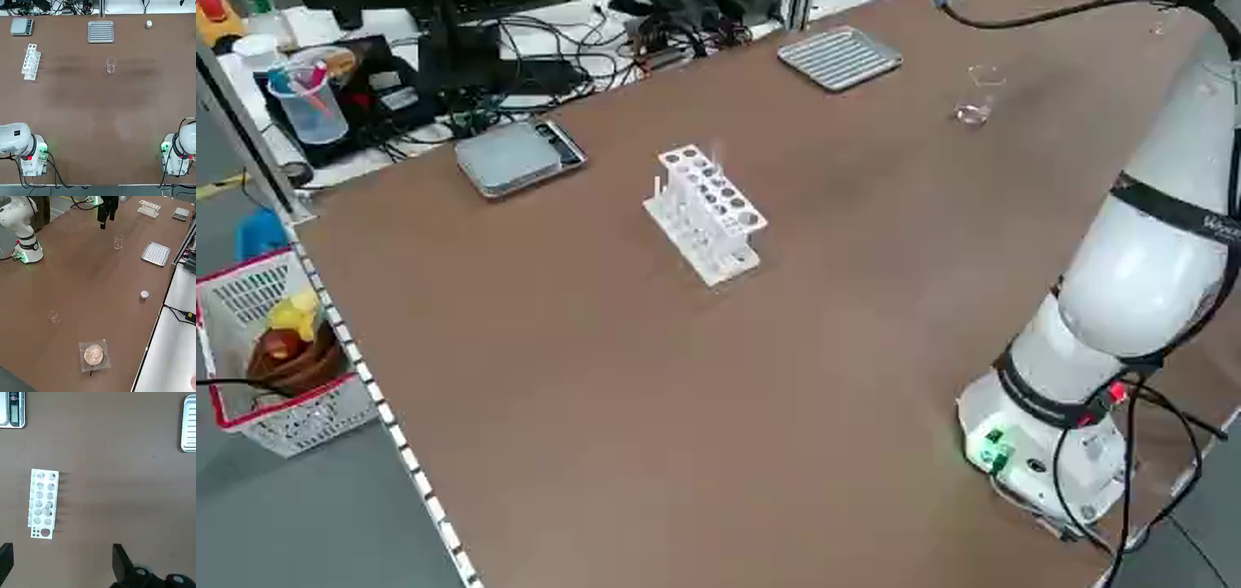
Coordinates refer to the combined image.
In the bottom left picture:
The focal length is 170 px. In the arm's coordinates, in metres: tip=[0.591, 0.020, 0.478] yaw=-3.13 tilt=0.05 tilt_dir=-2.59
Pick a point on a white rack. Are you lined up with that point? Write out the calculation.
White rack: pixel (43, 504)
Going straight down, the gripper lands at: (67, 491)
Error right in the image: about -0.074 m
Error up in the image: about -0.029 m
Image right, in the arm's axes = (cos(yaw), sin(yaw)) = (cos(-3.13), sin(-3.13)) = (-1.000, -0.012)
Image up, in the arm's axes = (-sin(yaw), cos(yaw)) = (0.012, -1.000)
Move = error right * image right + error up * image up = -0.074 * (-1.000, -0.012) + (-0.029) * (0.012, -1.000) = (0.074, 0.030) m
Target = tip + move = (0.591, 0.020) + (0.074, 0.030) = (0.665, 0.050) m
Length of the move = sqrt(0.074^2 + 0.030^2) = 0.080 m
Lined up (within 0.02 m)? 0.080 >= 0.02, so no
